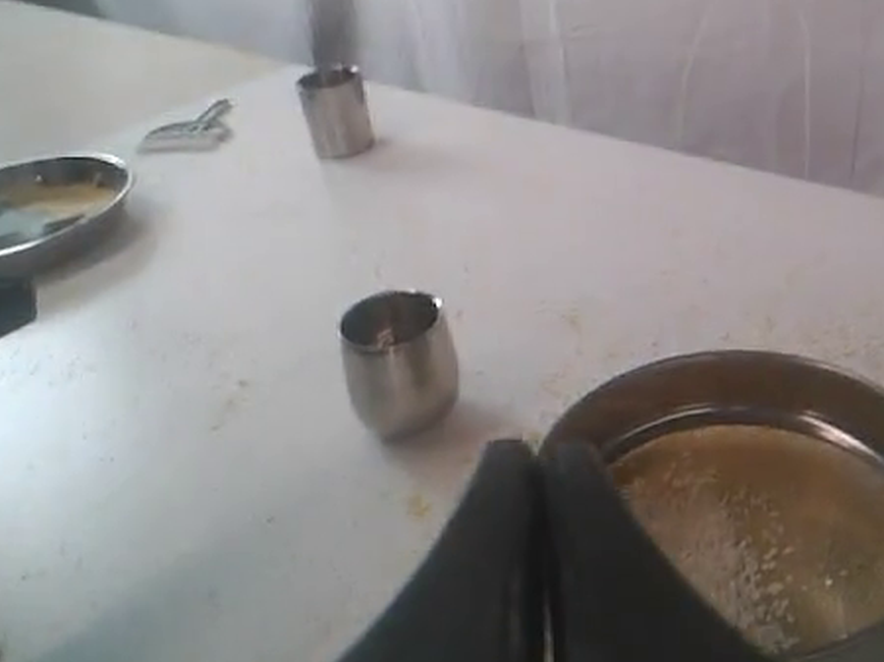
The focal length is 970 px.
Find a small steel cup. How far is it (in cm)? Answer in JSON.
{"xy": [393, 336], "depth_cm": 61.6}
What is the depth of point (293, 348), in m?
0.71
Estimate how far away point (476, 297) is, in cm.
74.4
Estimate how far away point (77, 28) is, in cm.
166.0
